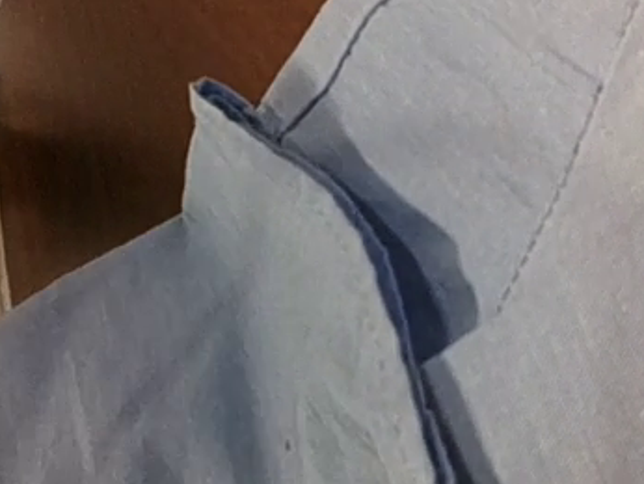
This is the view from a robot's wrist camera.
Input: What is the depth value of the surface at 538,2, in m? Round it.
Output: Close to 0.09 m.
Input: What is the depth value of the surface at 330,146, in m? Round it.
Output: Close to 0.13 m.
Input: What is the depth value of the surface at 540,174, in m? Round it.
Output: Close to 0.09 m.
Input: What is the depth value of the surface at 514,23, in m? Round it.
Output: Close to 0.10 m.
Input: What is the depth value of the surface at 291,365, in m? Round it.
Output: Close to 0.12 m.
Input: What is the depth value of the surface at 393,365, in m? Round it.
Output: Close to 0.10 m.
